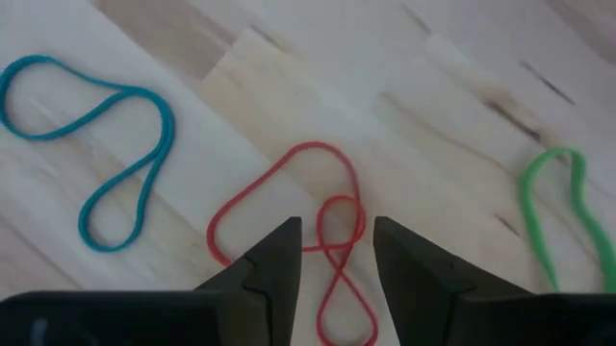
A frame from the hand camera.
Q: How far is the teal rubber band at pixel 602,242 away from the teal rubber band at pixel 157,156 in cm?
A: Approx. 19.1 cm.
